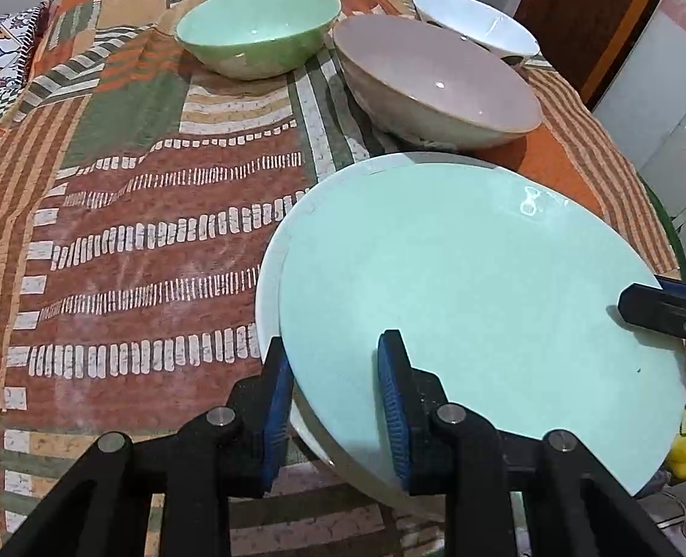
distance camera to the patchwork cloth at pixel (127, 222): 19.2cm
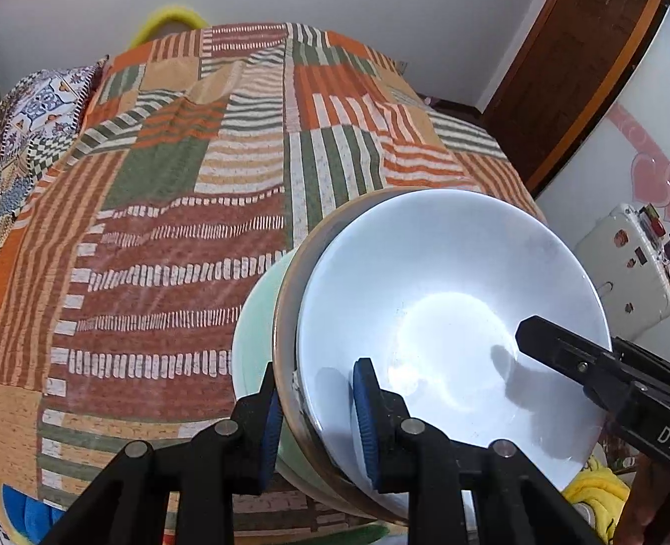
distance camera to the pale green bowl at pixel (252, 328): 14.7cm
